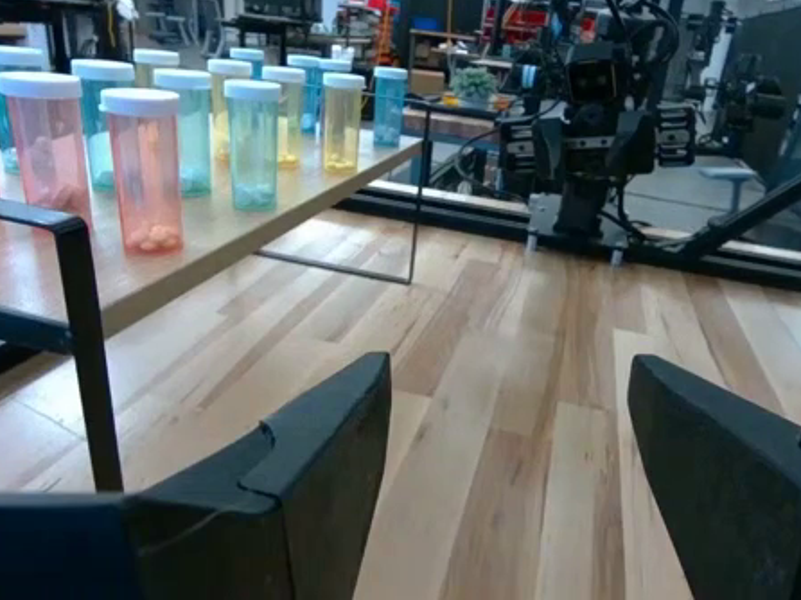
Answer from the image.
Tell me the end-effector-frame translation to the pink bottle located at column 139, row 108. Measure in centimeters. Round it. Move 13 centimeters to the left, 4 centimeters up and 12 centimeters forward.
